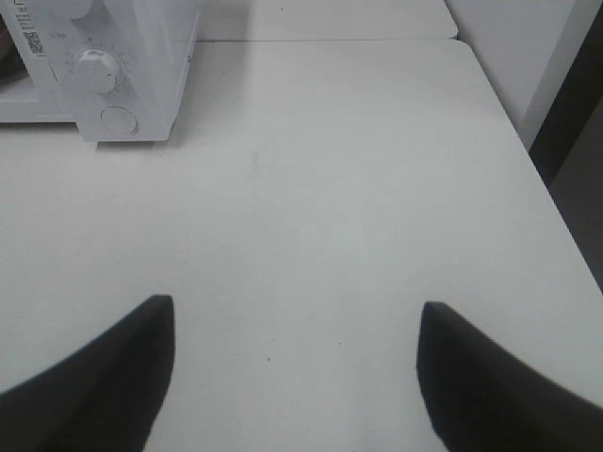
deeper of the spot at pixel column 32, row 50 and the spot at pixel column 47, row 129:
The spot at pixel column 47, row 129.
lens-to-spot at pixel column 246, row 435 distance:
0.327 meters.
the spot at pixel column 32, row 50 to the spot at pixel column 378, row 364 dist:
0.410 meters.
the spot at pixel column 378, row 364 depth (from camera):
0.359 meters.
